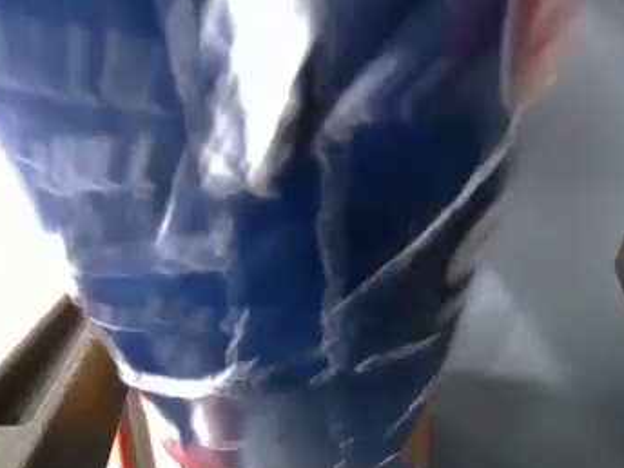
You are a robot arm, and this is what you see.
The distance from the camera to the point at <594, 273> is 8.6 inches.
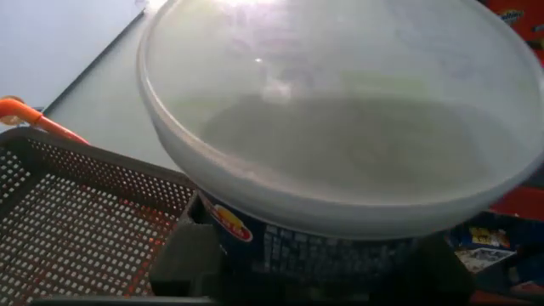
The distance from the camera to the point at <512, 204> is 13.3 inches.
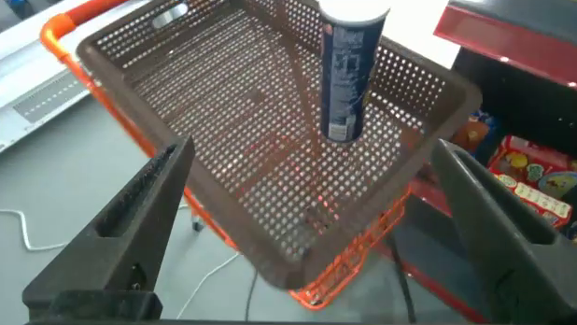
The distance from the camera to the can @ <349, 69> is 12.4 inches.
